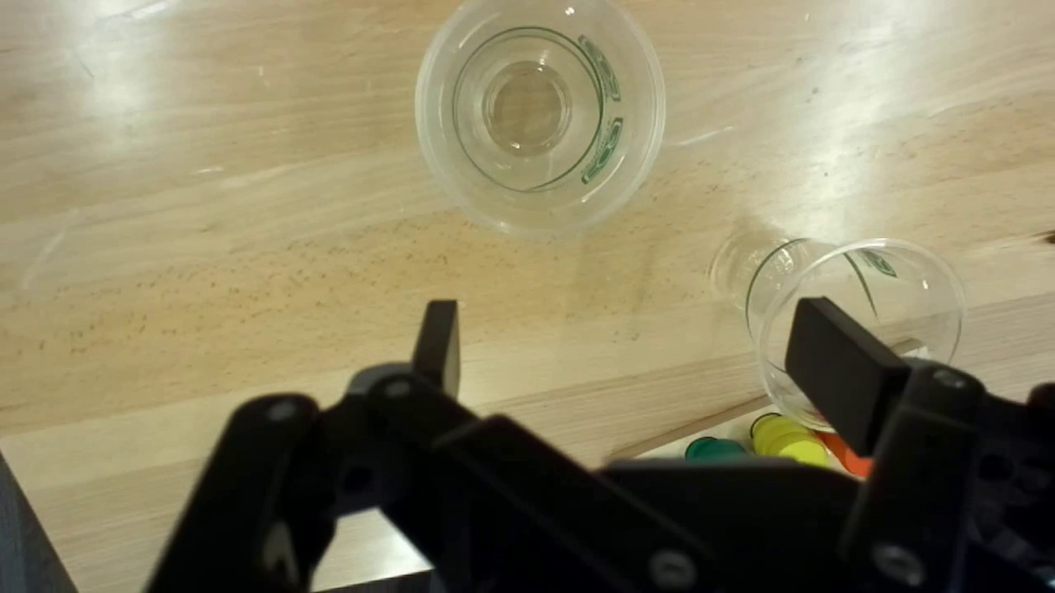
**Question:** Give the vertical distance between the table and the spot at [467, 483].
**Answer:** 0.277 m.

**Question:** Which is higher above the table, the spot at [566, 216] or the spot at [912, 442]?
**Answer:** The spot at [912, 442].

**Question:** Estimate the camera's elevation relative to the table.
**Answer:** 0.352 m.

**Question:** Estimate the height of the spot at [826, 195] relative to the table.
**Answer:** 0.000 m.

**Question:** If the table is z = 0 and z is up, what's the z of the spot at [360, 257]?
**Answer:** 0.000 m.

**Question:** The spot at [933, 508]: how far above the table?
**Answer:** 0.290 m.

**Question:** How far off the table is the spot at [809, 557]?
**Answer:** 0.290 m.

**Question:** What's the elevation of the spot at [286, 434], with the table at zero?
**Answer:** 0.263 m.

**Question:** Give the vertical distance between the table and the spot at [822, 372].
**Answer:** 0.219 m.

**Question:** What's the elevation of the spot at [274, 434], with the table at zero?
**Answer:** 0.263 m.

